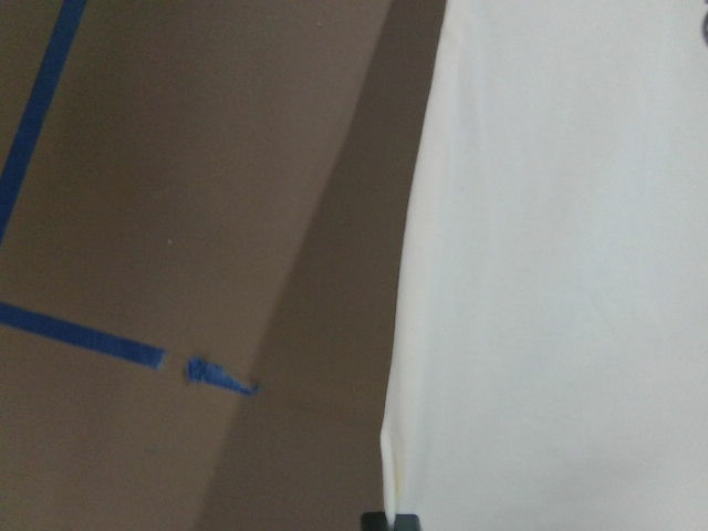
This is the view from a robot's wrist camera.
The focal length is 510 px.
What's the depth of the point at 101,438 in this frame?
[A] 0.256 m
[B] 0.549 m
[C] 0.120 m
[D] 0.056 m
A
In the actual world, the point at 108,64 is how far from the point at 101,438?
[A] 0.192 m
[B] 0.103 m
A
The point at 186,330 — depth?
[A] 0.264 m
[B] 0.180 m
A
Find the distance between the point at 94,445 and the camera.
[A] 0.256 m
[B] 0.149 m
A
